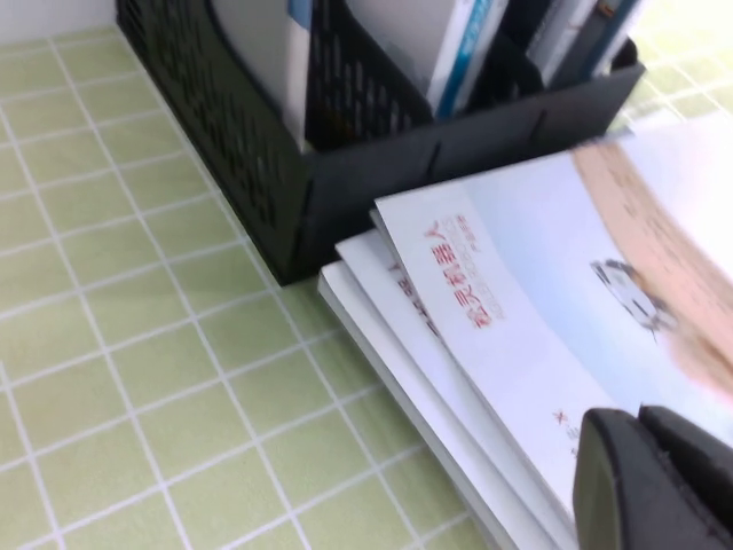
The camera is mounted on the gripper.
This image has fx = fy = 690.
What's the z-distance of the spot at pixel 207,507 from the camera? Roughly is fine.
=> 34 centimeters.
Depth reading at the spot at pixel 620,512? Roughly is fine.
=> 8 centimeters.
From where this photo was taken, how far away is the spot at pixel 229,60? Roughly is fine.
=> 38 centimeters.
